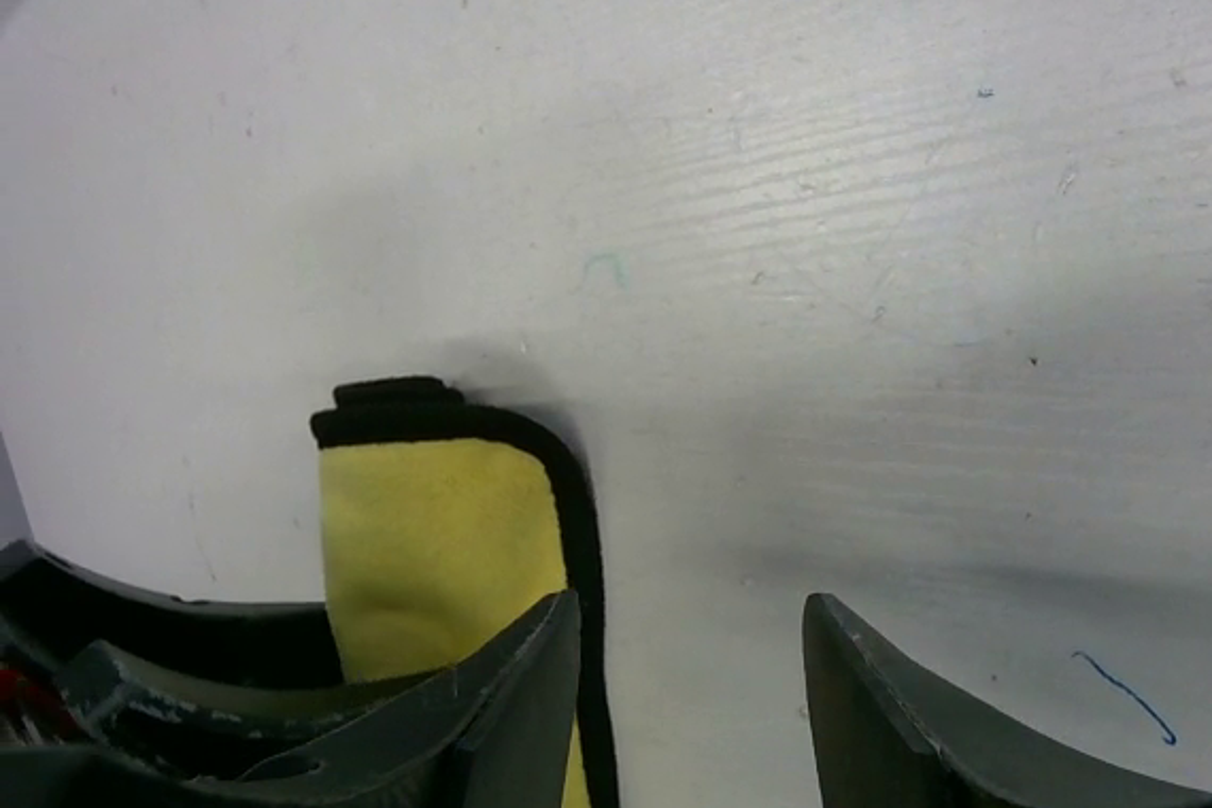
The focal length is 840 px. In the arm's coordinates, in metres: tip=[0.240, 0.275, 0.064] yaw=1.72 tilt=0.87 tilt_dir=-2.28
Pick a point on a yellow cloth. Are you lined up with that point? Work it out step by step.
Yellow cloth: at (441, 536)
Spot straight below the gripper: (837, 542)
Offset right in the picture ≈ -0.100 m
Offset up in the picture ≈ -0.008 m
Picture right, in the arm's axes = (cos(yaw), sin(yaw)) = (cos(1.72), sin(1.72)) = (-0.149, 0.989)
Picture up, in the arm's axes = (-sin(yaw), cos(yaw)) = (-0.989, -0.149)
Move = offset right × picture right + offset up × picture up = -0.100 × (-0.149, 0.989) + (-0.008) × (-0.989, -0.149) = (0.023, -0.098) m
Target = tip + move = (0.240, 0.275) + (0.023, -0.098) = (0.263, 0.177) m
Length of the move = √(0.023² + (-0.098)²) = 0.101 m
Lined up (within 0.02 m)? 0.101 ≥ 0.02, so no
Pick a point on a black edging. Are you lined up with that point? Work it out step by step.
Black edging: at (428, 419)
Spot straight below the gripper: (837, 542)
Offset right in the picture ≈ -0.108 m
Offset up in the picture ≈ 0.022 m
Picture right, in the arm's axes = (cos(yaw), sin(yaw)) = (cos(1.72), sin(1.72)) = (-0.149, 0.989)
Picture up, in the arm's axes = (-sin(yaw), cos(yaw)) = (-0.989, -0.149)
Move = offset right × picture right + offset up × picture up = -0.108 × (-0.149, 0.989) + 0.022 × (-0.989, -0.149) = (-0.006, -0.110) m
Target = tip + move = (0.240, 0.275) + (-0.006, -0.110) = (0.234, 0.165) m
Length of the move = √((-0.006)² + (-0.110)²) = 0.110 m
Lined up (within 0.02 m)? 0.110 ≥ 0.02, so no
